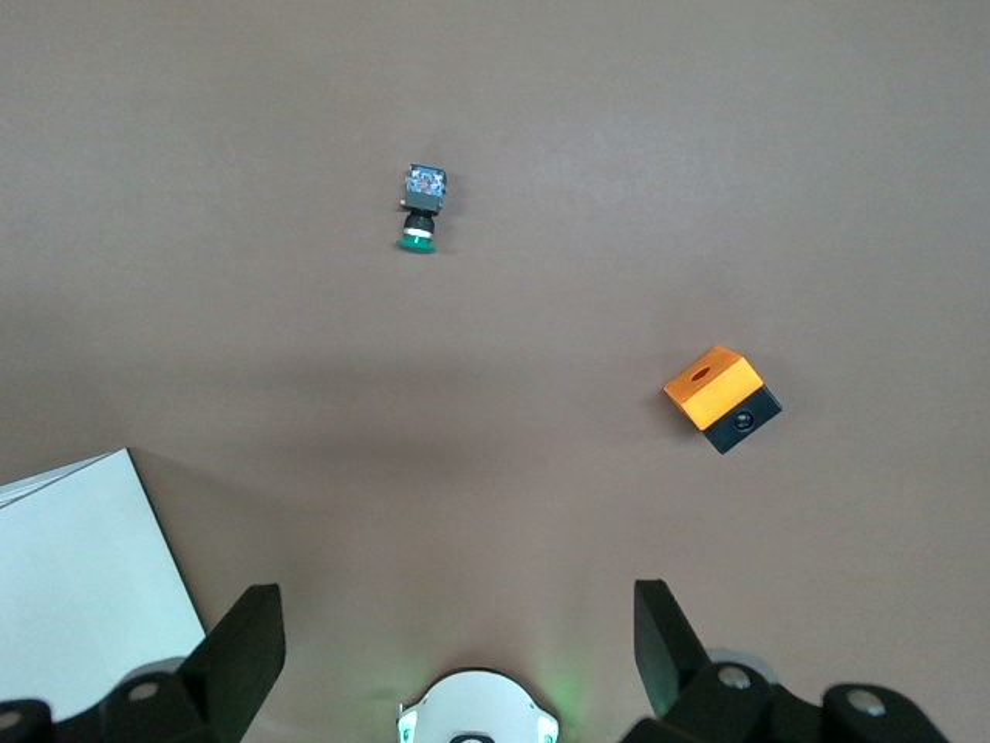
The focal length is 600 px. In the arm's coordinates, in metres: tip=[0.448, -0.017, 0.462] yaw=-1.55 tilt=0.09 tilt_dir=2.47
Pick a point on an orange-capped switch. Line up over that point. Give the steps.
Orange-capped switch: pixel (720, 390)
Going straight down, the gripper lands at: (509, 347)
Offset right in the image ~ 0.197 m
Offset up in the image ~ -0.031 m
Image right, in the arm's axes = (cos(yaw), sin(yaw)) = (cos(-1.55), sin(-1.55)) = (0.021, -1.000)
Image up, in the arm's axes = (-sin(yaw), cos(yaw)) = (1.000, 0.021)
Move = offset right * image right + offset up * image up = 0.197 * (0.021, -1.000) + (-0.031) * (1.000, 0.021) = (-0.027, -0.198) m
New position = tip + move = (0.448, -0.017) + (-0.027, -0.198) = (0.421, -0.215) m
Distance to move = sqrt((-0.027)**2 + (-0.198)**2) = 0.200 m
Lined up before the move (within 0.02 m)? 0.200 >= 0.02, so no
